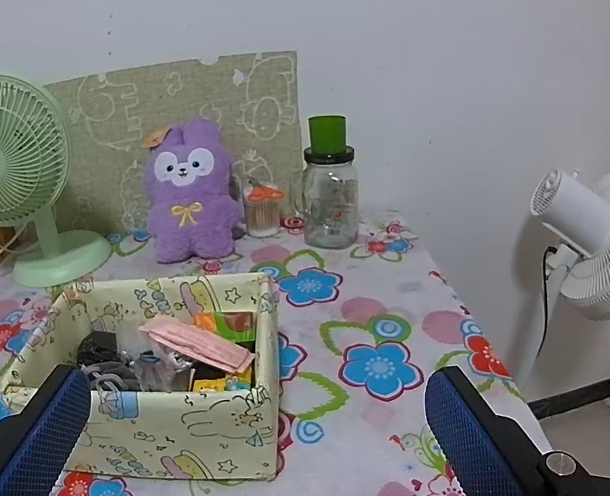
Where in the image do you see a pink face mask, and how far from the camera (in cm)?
[200,338], 34.0 cm

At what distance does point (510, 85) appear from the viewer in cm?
71.1

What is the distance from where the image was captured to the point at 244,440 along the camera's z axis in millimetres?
272

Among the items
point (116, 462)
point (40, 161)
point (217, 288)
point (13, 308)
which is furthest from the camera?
point (13, 308)

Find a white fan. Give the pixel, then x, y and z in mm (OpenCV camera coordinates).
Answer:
[597,242], at (508, -10, 640)

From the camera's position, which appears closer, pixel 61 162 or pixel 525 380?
pixel 61 162

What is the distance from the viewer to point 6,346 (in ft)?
1.443

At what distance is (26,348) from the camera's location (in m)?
0.290

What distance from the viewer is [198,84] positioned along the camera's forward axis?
66.0 centimetres

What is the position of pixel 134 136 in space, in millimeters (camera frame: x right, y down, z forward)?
(-283, -189, 682)

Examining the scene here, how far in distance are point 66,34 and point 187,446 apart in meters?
0.660

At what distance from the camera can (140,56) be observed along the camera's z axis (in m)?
0.626

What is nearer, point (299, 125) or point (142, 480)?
point (142, 480)

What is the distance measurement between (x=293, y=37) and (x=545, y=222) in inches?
20.43

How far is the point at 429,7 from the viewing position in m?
0.642

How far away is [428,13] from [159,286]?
0.610 m

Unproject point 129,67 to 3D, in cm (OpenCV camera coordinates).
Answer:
(-28.0, -29.5, 63.2)

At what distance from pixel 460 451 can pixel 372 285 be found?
45.7cm

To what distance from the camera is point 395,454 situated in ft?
1.040
